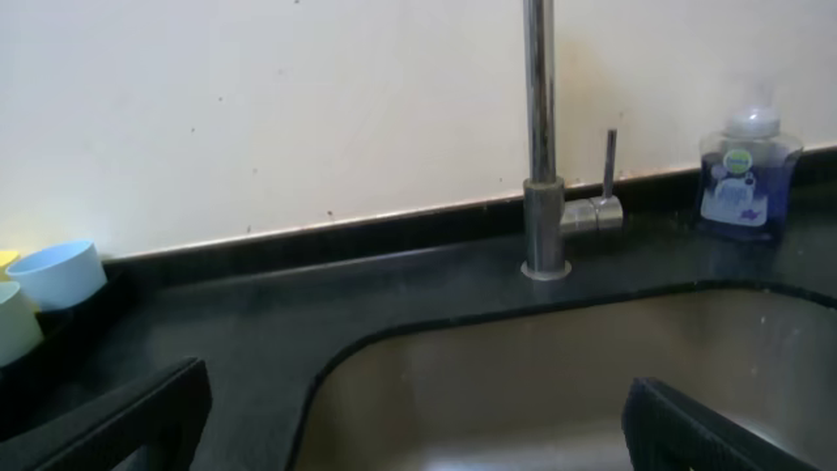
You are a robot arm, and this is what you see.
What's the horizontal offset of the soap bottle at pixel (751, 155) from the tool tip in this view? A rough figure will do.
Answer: For the soap bottle at pixel (751, 155): 31 cm to the right.
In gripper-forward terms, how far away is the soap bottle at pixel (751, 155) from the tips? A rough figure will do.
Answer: About 32 cm, forward only.
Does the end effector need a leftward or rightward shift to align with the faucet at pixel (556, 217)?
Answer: Right for the faucet at pixel (556, 217).
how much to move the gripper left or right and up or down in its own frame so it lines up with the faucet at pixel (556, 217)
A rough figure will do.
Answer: To line the gripper up with the faucet at pixel (556, 217) in its own frame, it should move 12 cm to the right and 9 cm down.
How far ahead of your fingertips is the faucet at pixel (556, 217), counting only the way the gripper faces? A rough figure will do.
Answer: 29 cm in the pointing direction.
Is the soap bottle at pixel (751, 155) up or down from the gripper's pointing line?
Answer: In gripper coordinates, pointing straight at the soap bottle at pixel (751, 155) requires the gripper to move down.
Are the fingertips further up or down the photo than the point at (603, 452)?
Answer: In the photo, the fingertips appear further up.
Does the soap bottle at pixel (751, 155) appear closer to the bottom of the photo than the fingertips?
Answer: No.
